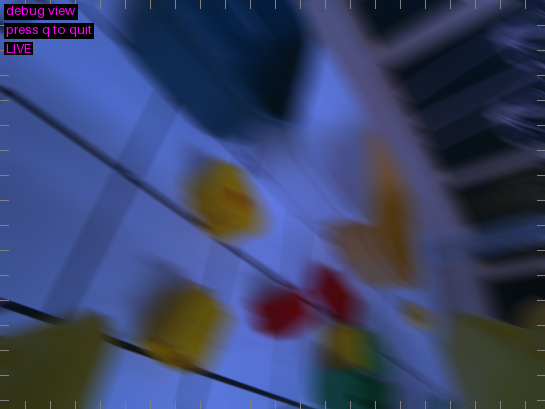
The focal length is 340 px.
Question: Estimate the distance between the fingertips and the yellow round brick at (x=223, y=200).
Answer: 16.8 cm

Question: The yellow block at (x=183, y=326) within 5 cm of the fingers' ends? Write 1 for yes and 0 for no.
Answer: 0

